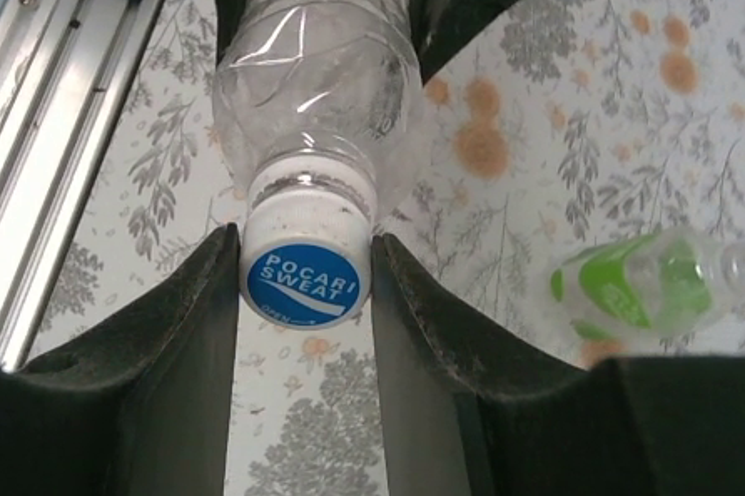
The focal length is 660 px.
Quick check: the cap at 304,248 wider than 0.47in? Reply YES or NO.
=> YES
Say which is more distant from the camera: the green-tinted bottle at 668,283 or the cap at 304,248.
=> the green-tinted bottle
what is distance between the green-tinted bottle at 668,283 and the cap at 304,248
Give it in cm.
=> 31.2cm
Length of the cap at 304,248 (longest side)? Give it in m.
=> 0.038m
